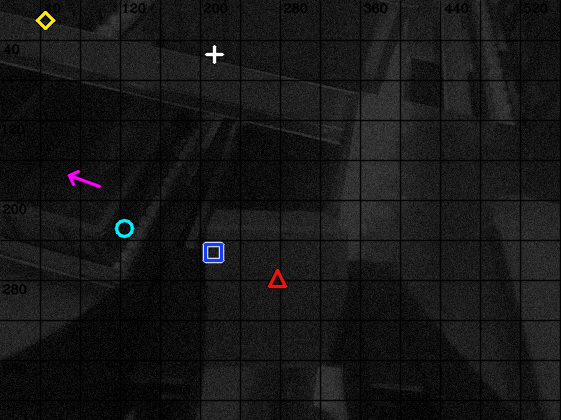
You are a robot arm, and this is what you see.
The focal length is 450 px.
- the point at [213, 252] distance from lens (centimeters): 10.2
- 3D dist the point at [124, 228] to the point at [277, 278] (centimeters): 95.2
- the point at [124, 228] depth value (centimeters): 99.2
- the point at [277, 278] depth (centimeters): 10.5
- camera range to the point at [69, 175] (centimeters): 113.3
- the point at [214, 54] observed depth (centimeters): 64.4
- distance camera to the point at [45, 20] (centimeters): 65.6
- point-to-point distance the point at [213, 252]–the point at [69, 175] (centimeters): 115.9
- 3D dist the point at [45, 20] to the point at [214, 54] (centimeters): 26.1
